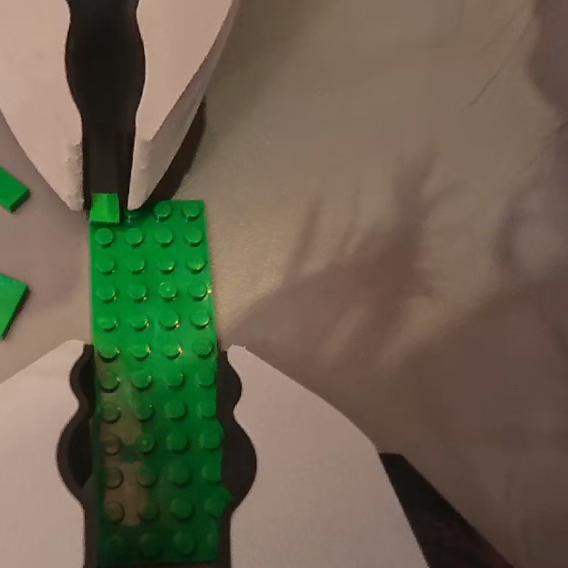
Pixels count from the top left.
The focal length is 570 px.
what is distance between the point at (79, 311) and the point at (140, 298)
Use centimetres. Around 1.7 centimetres.
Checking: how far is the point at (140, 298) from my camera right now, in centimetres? The point at (140, 298) sits about 14.6 centimetres away.
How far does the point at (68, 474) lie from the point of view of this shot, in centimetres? That's 8.3 centimetres.
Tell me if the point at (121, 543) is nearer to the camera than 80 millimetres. no
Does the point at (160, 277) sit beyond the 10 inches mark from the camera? no
